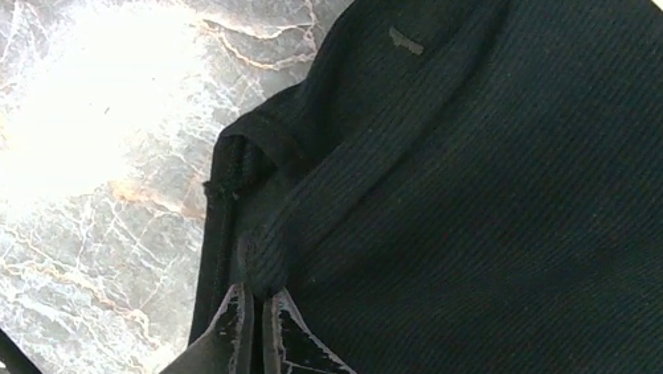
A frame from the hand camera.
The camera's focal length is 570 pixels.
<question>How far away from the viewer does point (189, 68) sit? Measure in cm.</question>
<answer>16.4 centimeters from the camera.</answer>
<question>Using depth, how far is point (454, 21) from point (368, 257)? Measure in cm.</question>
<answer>About 6.6 centimeters apart.</answer>
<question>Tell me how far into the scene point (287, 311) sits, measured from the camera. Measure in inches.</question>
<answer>I'd estimate 4.6 inches.</answer>
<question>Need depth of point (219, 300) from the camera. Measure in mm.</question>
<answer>Estimated at 166 millimeters.</answer>
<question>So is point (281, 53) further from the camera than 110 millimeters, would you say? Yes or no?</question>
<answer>yes</answer>
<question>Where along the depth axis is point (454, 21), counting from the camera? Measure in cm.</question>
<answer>Point (454, 21) sits about 15.7 centimeters away.</answer>
